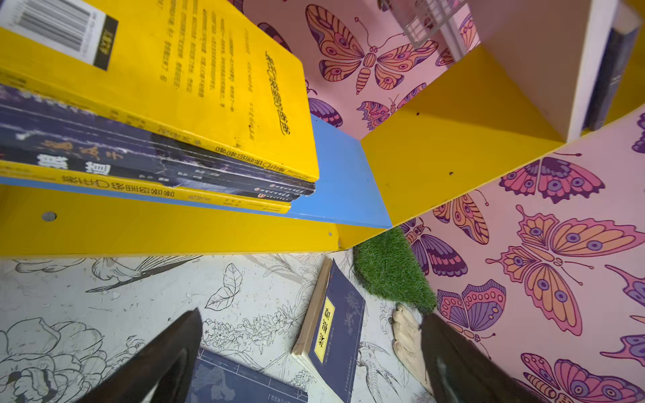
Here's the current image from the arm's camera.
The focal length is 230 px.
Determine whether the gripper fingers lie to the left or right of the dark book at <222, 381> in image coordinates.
right

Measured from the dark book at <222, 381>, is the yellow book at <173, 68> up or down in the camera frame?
up

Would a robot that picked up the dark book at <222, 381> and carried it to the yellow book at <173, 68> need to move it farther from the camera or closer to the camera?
closer

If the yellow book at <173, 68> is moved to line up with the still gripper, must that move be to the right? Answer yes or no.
Yes.

